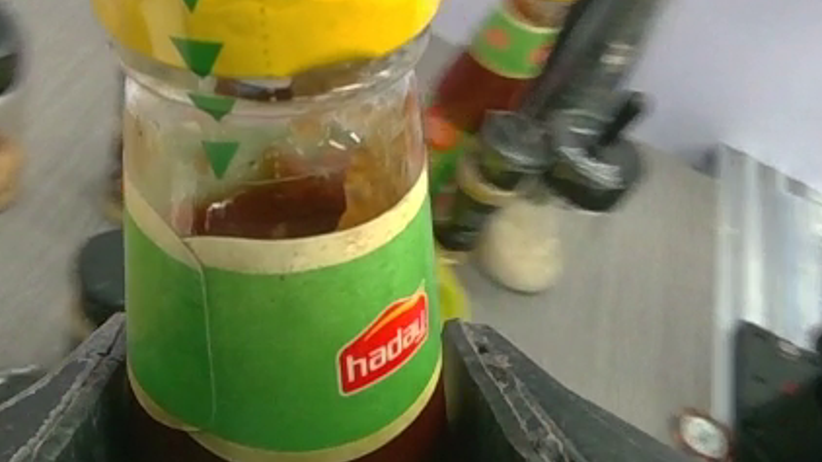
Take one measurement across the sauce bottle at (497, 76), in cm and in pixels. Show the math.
True size ≈ 4.4 cm
Endpoints: (460, 52), (524, 94)
Apparent size = √((524 - 460)² + (94 - 52)²) = 77 px
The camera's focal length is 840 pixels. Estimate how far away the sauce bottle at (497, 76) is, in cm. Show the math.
Distance from the camera = focal length · true size / apparent size = 840 · 4.4 / 77 = 48.0 cm
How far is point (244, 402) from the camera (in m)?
0.090
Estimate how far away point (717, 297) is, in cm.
61.7
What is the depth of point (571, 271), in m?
0.585
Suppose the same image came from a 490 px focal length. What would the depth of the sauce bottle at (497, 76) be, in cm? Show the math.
Distance from the camera = focal length · true size / apparent size = 490 · 4.4 / 77 = 28.0 cm
